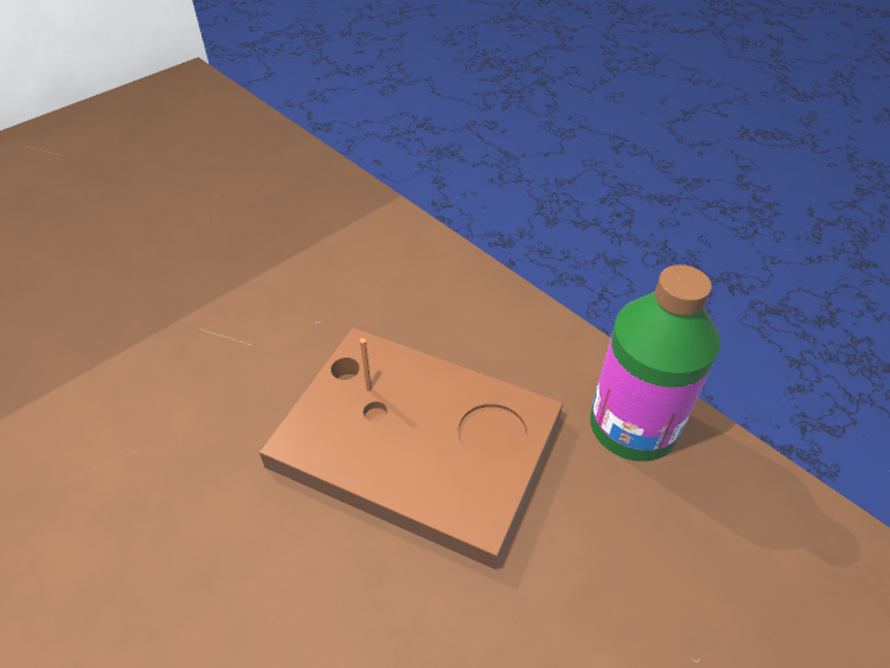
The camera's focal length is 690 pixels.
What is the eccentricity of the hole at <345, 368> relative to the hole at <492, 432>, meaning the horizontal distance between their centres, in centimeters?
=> roughly 12.4 centimeters
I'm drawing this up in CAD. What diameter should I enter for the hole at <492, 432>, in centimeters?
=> roughly 4.9 centimeters
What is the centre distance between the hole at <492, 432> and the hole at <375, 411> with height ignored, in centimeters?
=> roughly 8.6 centimeters
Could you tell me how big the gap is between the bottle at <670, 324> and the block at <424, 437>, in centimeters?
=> roughly 2.3 centimeters
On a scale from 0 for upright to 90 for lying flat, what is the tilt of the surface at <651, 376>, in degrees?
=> roughly 1°
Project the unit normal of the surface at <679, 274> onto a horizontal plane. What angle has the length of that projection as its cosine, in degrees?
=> roughly 90°
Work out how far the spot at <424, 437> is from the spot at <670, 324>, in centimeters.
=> roughly 18.4 centimeters
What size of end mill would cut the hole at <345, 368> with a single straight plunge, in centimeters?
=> roughly 2.2 centimeters
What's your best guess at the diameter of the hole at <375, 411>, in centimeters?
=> roughly 1.8 centimeters
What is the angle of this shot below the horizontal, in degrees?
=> roughly 48°
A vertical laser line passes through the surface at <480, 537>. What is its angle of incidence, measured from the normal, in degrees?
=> roughly 1°
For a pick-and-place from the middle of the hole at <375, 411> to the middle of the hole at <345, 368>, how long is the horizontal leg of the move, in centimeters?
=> roughly 4.7 centimeters
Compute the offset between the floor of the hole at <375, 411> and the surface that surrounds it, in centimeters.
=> roughly 0.8 centimeters
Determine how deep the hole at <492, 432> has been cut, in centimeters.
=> roughly 0.4 centimeters
